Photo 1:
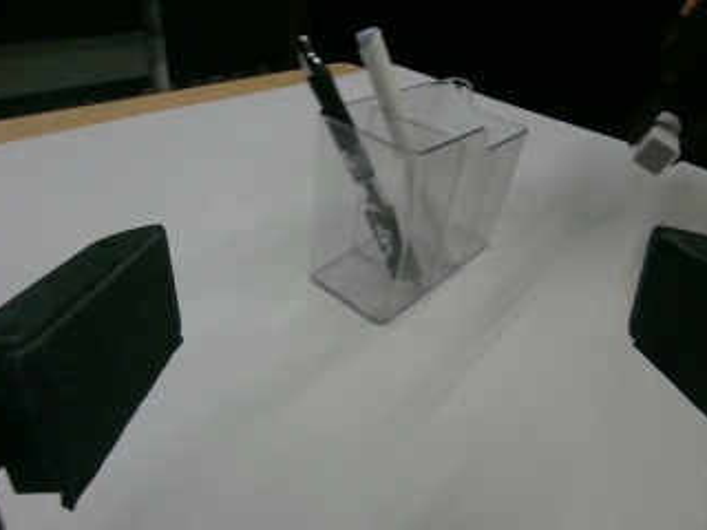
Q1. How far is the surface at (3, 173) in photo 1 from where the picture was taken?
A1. 34.8 centimetres

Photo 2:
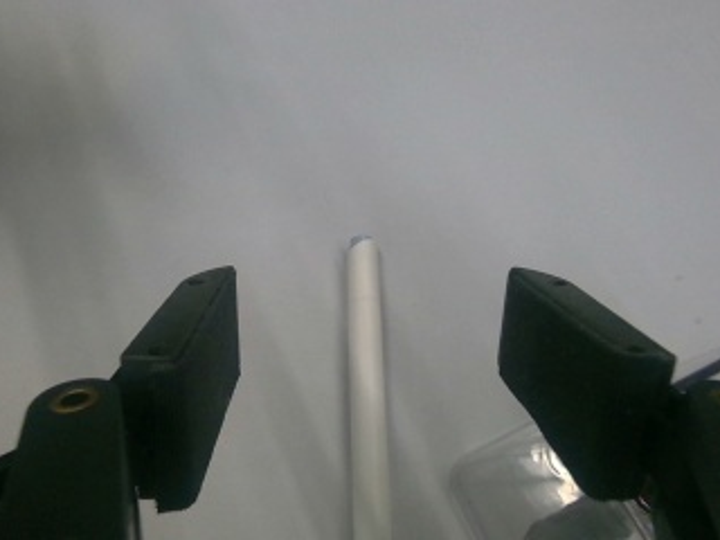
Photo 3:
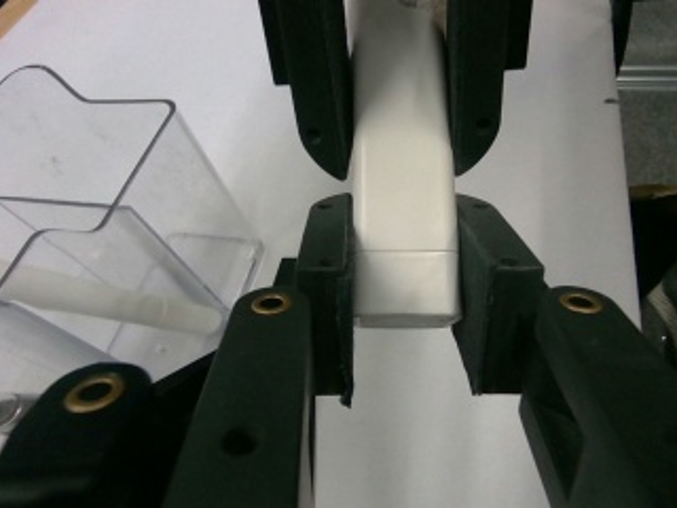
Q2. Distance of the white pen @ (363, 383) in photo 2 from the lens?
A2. 17.7 centimetres

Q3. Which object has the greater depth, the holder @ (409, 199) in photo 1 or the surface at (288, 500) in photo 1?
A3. the holder @ (409, 199) in photo 1

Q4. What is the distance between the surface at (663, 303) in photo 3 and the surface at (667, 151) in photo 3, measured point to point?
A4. 93.7 centimetres

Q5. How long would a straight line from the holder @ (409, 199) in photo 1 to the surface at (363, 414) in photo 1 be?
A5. 9.9 centimetres

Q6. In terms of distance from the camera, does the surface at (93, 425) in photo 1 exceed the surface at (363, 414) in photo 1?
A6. no

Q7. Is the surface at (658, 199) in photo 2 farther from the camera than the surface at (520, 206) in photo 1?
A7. no

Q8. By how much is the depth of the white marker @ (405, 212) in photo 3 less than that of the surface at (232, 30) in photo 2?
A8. 18.6 centimetres

